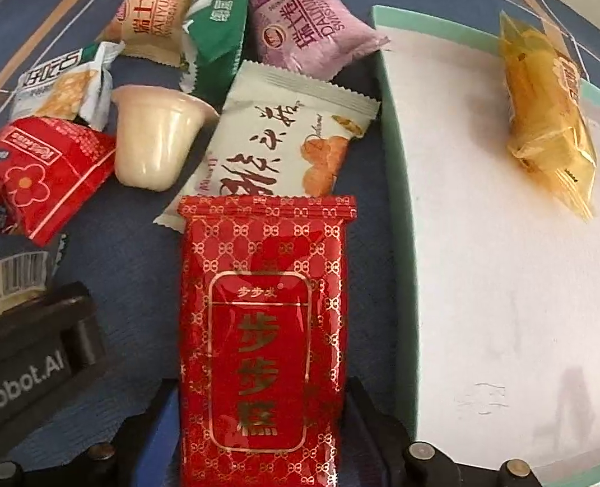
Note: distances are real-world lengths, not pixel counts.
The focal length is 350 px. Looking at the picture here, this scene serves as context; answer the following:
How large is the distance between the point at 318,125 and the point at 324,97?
2.0 cm

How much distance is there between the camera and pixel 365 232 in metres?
0.14

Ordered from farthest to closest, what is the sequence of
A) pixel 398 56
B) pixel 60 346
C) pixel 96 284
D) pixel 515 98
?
pixel 398 56 > pixel 515 98 > pixel 96 284 > pixel 60 346

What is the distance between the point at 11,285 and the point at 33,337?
0.251 feet

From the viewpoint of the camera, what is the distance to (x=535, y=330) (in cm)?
12.6

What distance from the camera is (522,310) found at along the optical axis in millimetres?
129

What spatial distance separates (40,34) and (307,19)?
0.756 feet

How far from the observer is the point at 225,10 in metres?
0.13

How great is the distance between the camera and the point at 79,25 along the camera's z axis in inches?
7.31

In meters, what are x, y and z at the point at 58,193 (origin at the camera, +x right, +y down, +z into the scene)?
(-0.086, -0.021, 0.103)

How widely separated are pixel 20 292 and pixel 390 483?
0.461 feet

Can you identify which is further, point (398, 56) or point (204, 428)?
point (398, 56)

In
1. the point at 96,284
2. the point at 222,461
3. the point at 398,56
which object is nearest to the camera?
the point at 222,461

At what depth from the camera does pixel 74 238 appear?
0.419 feet

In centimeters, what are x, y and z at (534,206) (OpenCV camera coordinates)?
(12.1, -2.4, 14.7)

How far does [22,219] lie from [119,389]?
7.3 cm

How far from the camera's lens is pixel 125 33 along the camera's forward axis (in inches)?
5.86

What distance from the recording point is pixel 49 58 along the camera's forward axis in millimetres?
173

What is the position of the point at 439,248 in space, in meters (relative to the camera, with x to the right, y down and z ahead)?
(0.058, 0.001, 0.135)

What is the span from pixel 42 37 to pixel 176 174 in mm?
219

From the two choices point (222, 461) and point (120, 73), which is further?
point (120, 73)

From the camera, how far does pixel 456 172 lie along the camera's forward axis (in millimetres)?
148

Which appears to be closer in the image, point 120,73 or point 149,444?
point 149,444
